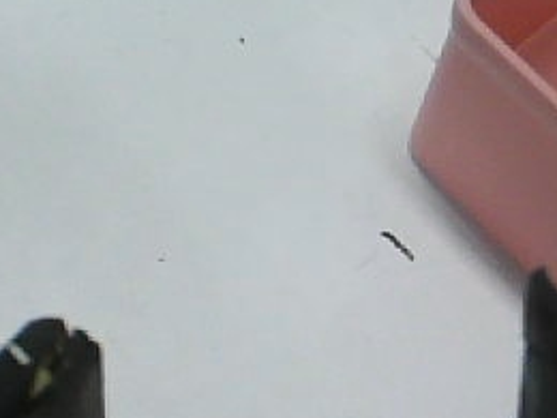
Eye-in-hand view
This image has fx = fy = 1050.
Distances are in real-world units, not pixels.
[INFO] spatial distance the spot at pixel (63,39) to the spot at pixel (305,369): 6.1in.
[INFO] camera depth of the spot at pixel (478,211): 15.3in.
[INFO] viewer distance to the spot at pixel (63,39): 15.8in.
[INFO] lens-to-spot at pixel (234,43) distance: 16.3in.
[INFO] the spot at pixel (305,369) z distance from camera: 14.5in.
[INFO] the spot at pixel (502,97) distance from viewpoint: 12.8in.
